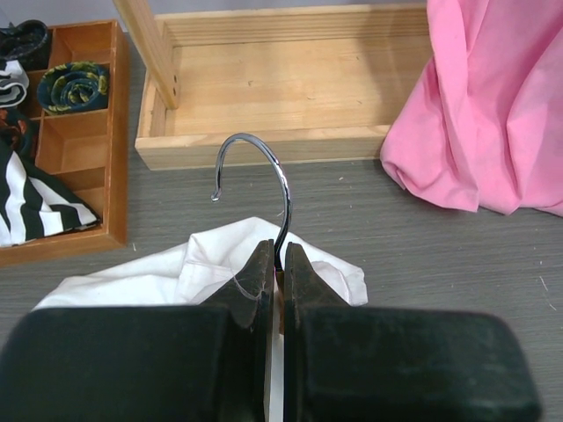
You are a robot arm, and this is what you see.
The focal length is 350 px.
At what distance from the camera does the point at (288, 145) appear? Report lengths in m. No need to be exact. 0.42
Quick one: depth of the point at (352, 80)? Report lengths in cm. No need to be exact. 51
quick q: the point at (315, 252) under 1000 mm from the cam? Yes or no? Yes
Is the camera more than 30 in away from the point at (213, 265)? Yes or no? No
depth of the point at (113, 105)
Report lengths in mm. 443
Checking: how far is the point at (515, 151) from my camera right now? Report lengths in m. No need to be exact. 0.40
